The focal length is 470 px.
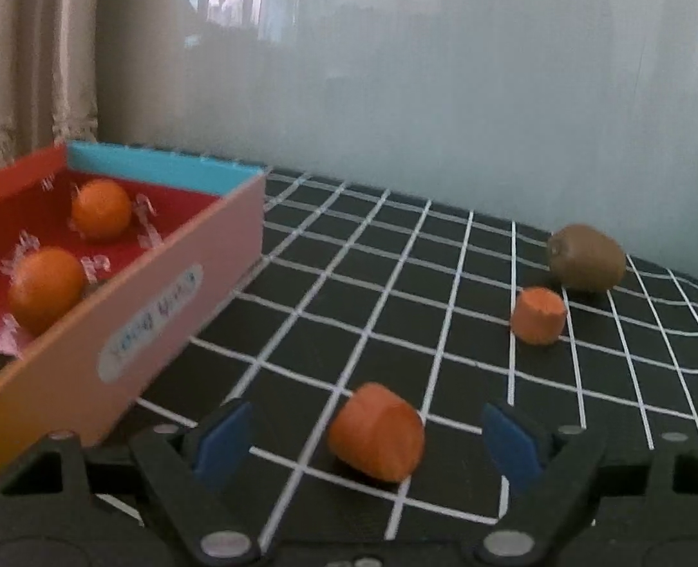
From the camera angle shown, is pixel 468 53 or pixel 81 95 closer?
pixel 468 53

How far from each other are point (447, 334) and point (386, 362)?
0.044 m

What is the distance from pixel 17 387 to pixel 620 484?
0.488 ft

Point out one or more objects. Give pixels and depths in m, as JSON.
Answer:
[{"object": "black checked cloth", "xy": [672, 400], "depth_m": 0.222}, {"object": "kiwi", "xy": [585, 256], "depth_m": 0.294}, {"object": "orange carrot chunk", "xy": [376, 441], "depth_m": 0.156}]

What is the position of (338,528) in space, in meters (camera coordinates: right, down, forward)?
(-0.004, 0.083, 0.149)

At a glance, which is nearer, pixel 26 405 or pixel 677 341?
pixel 26 405

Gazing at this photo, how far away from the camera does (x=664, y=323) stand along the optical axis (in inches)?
11.55

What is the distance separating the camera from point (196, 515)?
0.201 feet

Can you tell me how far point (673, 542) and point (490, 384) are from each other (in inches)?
6.99

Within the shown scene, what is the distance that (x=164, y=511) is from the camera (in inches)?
2.48

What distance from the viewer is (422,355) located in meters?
0.237

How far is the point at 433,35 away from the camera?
39.5cm

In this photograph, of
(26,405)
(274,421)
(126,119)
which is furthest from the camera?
(126,119)

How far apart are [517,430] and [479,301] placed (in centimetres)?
19.7

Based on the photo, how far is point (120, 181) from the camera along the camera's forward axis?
0.969ft

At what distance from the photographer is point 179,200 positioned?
0.290 m

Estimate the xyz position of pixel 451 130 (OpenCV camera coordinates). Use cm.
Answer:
(9.4, -14.3, 42.7)

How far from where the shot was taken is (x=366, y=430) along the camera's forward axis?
15.6 centimetres
